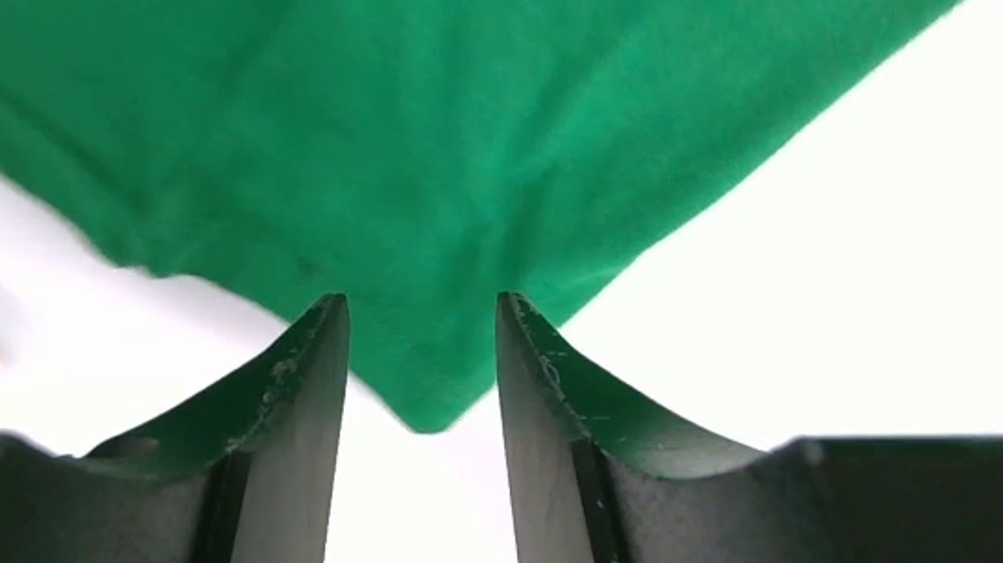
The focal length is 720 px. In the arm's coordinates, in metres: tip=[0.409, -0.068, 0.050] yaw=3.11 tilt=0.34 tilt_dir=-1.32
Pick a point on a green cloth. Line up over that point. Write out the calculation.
Green cloth: at (414, 47)
Spot straight below the gripper: (431, 224)
Error right in the picture ≈ -0.003 m
Error up in the picture ≈ 0.044 m
Picture right, in the arm's axes = (cos(yaw), sin(yaw)) = (cos(3.11), sin(3.11)) = (-1.000, 0.032)
Picture up, in the arm's axes = (-sin(yaw), cos(yaw)) = (-0.032, -1.000)
Move = error right · picture right + error up · picture up = -0.003 · (-1.000, 0.032) + 0.044 · (-0.032, -1.000) = (0.002, -0.044) m
Goal = tip + move = (0.409, -0.068) + (0.002, -0.044) = (0.411, -0.112) m
Length of the move = √(0.002² + (-0.044)²) = 0.044 m
Already lined up (within 0.02 m)? 0.044 ≥ 0.02, so no
